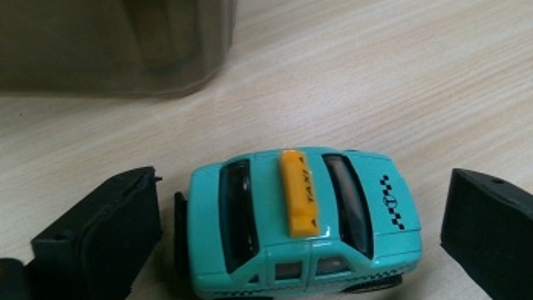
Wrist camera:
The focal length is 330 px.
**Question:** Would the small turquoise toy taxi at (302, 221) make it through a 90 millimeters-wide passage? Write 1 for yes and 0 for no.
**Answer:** 1

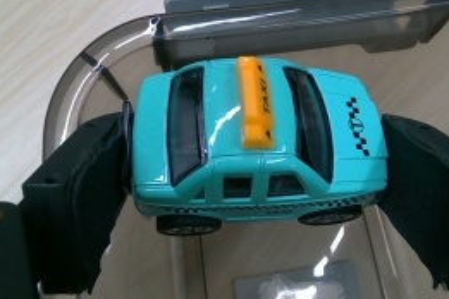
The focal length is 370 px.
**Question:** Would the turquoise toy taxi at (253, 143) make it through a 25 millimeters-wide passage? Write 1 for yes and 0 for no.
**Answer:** 0

